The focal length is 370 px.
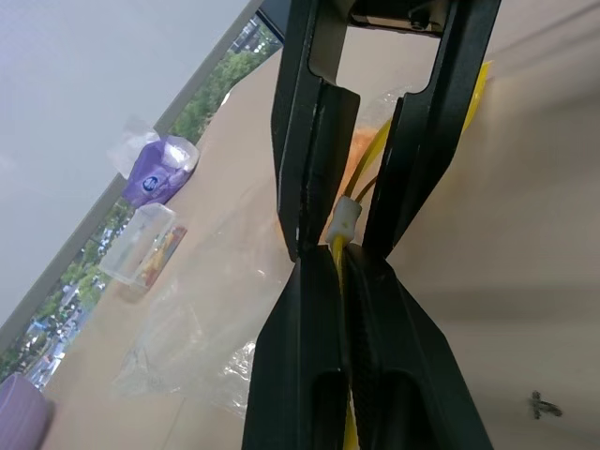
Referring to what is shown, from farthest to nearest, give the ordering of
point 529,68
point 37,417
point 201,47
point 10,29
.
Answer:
1. point 201,47
2. point 10,29
3. point 37,417
4. point 529,68

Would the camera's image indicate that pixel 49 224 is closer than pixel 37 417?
No

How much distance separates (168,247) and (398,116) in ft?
1.202

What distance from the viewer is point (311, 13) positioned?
8.9cm

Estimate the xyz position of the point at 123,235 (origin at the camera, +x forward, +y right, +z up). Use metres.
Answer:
(0.451, -0.217, -0.007)

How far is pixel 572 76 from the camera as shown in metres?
0.157

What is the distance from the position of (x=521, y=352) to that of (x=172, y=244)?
0.360 metres

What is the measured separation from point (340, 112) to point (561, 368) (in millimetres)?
93

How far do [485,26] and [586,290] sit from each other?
0.269 feet

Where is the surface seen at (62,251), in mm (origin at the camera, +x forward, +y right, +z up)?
(631, -411, -37)

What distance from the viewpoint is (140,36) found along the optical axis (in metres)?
0.720

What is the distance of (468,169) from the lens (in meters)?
0.169

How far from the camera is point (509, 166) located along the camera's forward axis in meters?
0.153

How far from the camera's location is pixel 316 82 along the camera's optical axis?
0.090 m

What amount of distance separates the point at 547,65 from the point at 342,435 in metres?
0.190

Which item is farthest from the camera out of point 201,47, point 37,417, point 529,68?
point 201,47

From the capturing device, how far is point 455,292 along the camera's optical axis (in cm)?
13.7

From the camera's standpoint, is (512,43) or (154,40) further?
(154,40)

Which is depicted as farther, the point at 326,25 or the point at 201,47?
the point at 201,47

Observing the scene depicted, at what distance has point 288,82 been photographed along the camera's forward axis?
9.3 centimetres

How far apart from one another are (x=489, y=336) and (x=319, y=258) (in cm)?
7.5

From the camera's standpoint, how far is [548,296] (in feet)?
0.376

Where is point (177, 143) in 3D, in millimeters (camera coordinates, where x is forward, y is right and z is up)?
(542, -181, 127)
